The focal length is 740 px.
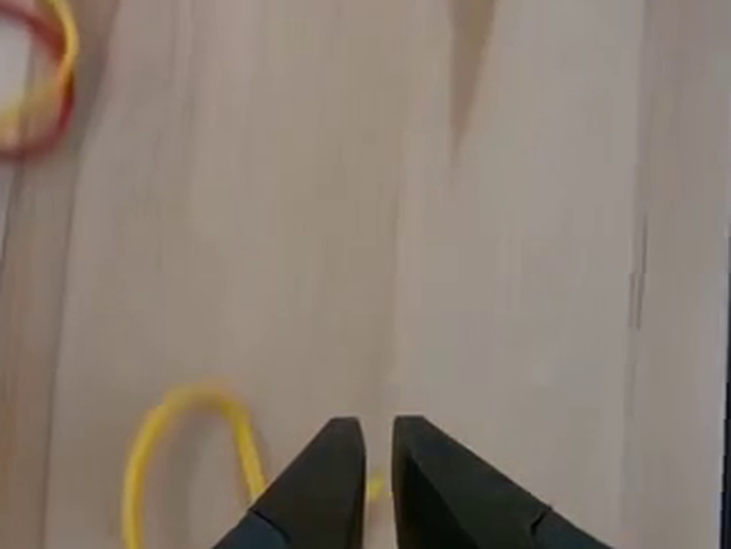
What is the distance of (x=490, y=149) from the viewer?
7.99 inches

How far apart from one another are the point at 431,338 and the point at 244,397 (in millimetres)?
53

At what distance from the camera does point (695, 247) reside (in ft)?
0.817

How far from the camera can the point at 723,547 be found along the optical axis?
244mm

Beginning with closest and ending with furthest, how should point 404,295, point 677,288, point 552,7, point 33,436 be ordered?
point 33,436 < point 404,295 < point 552,7 < point 677,288

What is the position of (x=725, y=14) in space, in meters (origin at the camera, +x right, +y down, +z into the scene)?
(0.123, -0.089, 0.267)

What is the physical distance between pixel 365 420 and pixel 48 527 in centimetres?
7.4

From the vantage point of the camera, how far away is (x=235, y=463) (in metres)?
0.154

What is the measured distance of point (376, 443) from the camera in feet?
0.574

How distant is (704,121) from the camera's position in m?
0.257

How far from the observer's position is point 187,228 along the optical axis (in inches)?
6.05

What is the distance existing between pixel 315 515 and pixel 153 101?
108mm

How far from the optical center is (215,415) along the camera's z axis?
153mm

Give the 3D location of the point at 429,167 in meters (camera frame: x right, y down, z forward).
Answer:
(0.016, -0.027, 0.191)

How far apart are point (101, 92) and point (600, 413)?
0.161m

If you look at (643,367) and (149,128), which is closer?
(149,128)

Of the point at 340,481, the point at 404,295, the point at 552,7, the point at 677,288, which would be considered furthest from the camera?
the point at 677,288

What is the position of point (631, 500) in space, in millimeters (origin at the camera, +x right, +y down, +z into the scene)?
(80, 68, 224)

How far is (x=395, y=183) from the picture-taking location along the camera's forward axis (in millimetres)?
184

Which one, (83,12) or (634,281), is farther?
(634,281)

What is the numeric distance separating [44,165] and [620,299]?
0.166 meters

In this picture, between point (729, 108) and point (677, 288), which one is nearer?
point (677, 288)

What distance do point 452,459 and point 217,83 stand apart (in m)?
0.105
